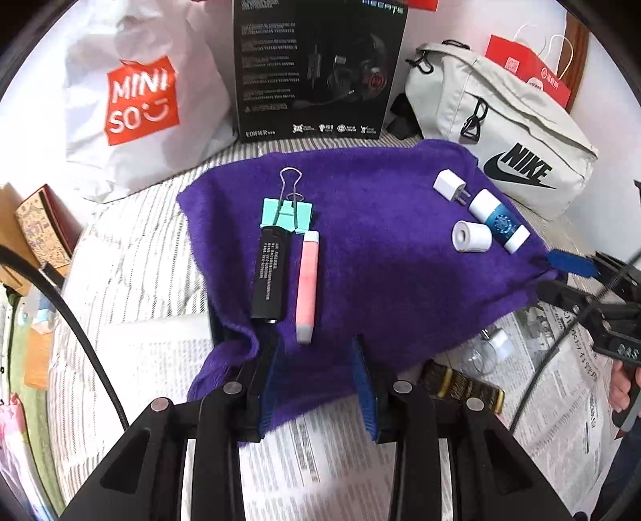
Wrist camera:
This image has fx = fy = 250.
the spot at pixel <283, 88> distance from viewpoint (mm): 238
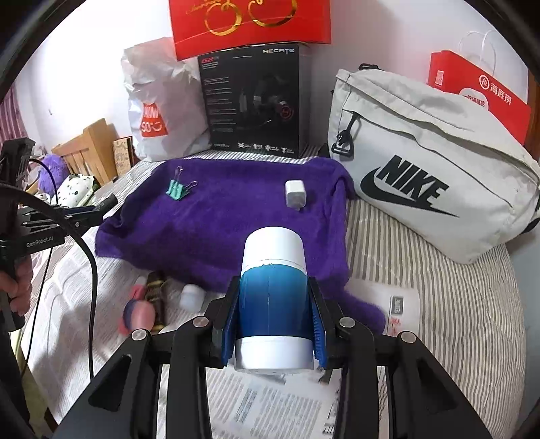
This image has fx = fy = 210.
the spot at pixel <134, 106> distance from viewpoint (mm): 350
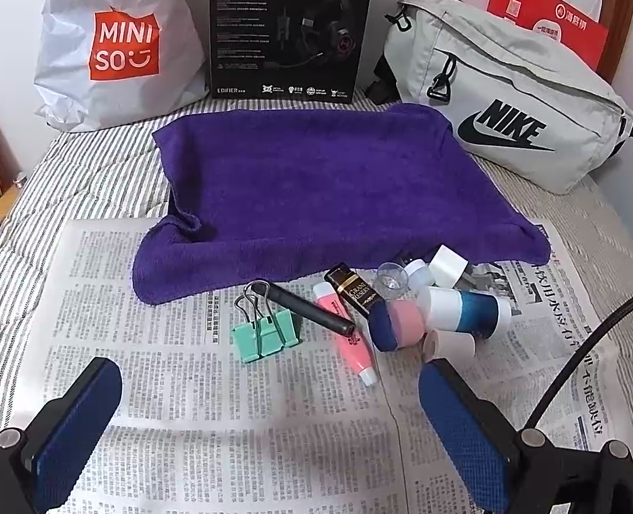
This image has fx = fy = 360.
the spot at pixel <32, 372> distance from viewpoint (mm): 192
